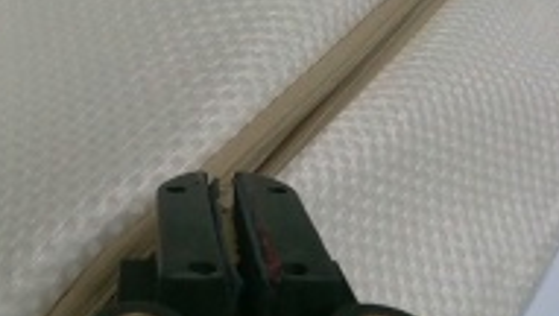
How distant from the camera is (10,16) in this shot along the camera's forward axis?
16.5cm

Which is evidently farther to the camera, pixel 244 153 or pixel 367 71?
pixel 367 71

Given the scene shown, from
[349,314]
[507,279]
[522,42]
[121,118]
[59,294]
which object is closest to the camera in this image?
[349,314]

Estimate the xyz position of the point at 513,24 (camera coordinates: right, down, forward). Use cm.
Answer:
(7.3, -4.3, 22.5)

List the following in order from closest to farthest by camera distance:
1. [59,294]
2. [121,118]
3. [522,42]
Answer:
[59,294] → [121,118] → [522,42]

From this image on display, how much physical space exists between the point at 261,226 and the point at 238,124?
0.201 feet

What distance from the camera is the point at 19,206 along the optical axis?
0.394ft

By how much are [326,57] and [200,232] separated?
0.338 feet

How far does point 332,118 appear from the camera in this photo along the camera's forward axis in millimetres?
172

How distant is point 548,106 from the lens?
209 mm

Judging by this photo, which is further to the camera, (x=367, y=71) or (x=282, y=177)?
(x=367, y=71)

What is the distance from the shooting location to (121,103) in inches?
5.69

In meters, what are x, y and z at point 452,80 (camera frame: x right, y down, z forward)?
(0.049, -0.022, 0.199)

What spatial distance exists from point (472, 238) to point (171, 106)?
86 mm

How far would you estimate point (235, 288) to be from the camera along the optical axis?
8.5cm

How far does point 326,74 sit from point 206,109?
0.151 ft

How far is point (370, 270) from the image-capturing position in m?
0.147

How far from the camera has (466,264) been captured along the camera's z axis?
0.168 metres

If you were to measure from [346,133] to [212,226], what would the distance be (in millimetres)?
85

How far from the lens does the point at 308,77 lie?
6.86 inches

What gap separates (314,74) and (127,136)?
61mm

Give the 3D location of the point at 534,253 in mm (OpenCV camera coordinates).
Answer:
(66, 26, 182)

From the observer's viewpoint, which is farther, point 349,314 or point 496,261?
point 496,261
